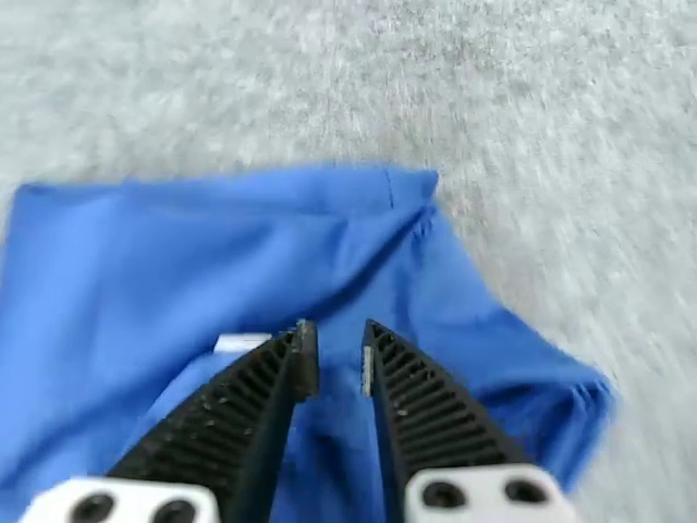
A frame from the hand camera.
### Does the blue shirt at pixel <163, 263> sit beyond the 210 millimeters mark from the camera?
no

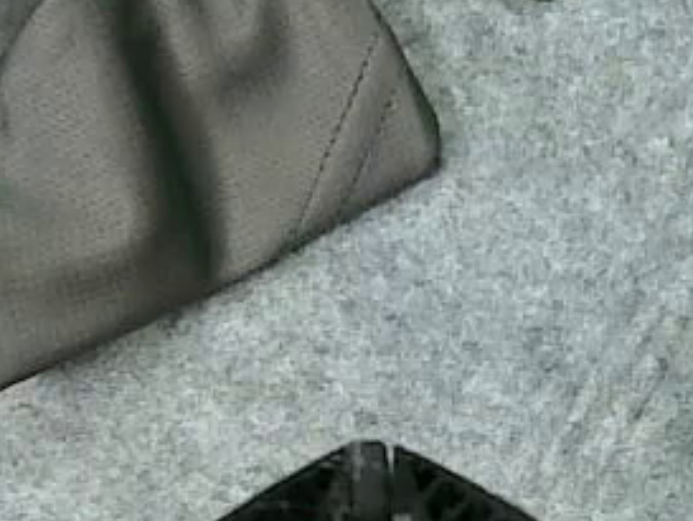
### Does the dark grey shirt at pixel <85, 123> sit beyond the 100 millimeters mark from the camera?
yes

